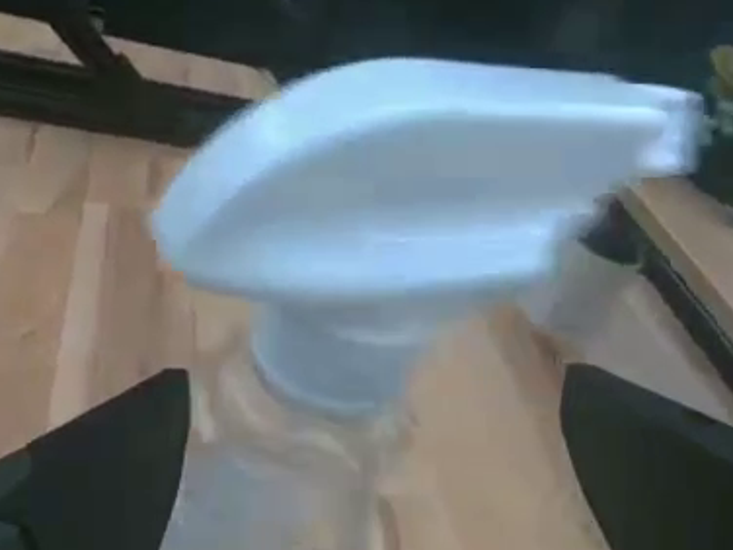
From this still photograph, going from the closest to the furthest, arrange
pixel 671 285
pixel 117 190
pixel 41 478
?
1. pixel 41 478
2. pixel 117 190
3. pixel 671 285

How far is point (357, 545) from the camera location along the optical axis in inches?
12.86

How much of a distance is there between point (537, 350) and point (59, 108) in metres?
0.426

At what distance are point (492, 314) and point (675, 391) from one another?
6.36 inches

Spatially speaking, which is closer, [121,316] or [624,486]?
[624,486]

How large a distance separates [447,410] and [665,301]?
32.1 centimetres

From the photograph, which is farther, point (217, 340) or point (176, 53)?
point (176, 53)

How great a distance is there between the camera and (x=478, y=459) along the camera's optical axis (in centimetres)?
40.1

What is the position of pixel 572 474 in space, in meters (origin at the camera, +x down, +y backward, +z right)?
(0.129, -0.419, 0.132)

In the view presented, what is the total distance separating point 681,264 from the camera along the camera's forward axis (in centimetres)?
38.4

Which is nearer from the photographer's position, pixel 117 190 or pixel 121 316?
pixel 121 316

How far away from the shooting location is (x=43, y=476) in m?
0.063

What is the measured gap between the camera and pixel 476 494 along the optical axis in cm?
37.9

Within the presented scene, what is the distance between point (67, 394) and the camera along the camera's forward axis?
1.072ft

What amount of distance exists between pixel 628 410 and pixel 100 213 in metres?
0.422

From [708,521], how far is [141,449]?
0.070 m

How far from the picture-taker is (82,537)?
2.59 inches

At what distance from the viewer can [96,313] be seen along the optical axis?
37.4cm

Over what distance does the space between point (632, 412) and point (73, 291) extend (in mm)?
364

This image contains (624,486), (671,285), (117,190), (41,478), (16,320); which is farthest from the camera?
(671,285)

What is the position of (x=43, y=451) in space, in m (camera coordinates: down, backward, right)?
(0.020, -0.070, -0.037)

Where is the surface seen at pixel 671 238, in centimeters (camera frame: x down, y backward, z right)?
(-2.1, -39.3, 18.1)

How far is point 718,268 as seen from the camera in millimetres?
381
